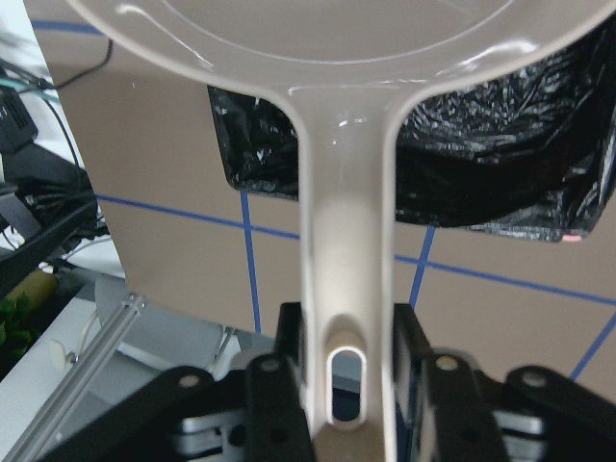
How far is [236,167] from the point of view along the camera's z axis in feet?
1.33

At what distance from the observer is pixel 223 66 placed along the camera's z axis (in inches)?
5.98

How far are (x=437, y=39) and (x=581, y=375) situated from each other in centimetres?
58.7

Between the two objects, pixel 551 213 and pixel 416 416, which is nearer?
pixel 416 416

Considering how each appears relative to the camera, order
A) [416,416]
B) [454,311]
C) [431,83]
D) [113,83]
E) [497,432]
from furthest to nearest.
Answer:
1. [454,311]
2. [113,83]
3. [431,83]
4. [416,416]
5. [497,432]

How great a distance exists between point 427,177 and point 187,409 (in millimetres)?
339

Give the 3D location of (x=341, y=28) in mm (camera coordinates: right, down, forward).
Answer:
(11, -75, 166)

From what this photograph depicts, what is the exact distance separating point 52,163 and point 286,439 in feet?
2.69

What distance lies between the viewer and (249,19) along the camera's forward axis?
16.6 cm

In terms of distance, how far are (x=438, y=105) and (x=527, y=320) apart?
32.1 centimetres

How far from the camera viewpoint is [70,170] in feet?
2.50

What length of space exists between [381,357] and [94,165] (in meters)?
0.56

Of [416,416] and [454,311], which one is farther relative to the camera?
[454,311]

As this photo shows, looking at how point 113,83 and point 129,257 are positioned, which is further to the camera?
point 129,257

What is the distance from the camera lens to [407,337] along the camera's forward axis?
128mm

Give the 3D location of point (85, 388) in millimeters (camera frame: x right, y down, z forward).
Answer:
(-388, 271, 759)

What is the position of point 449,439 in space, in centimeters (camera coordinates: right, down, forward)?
(2.5, 3.8, 8.0)

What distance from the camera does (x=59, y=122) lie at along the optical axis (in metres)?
0.69

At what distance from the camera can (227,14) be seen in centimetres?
16.6

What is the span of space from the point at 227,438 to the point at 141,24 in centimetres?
13.4

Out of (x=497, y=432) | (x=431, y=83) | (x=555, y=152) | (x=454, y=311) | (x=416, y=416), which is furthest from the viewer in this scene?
(x=454, y=311)

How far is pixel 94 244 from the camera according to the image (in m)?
0.89

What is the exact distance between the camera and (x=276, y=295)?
2.157 ft
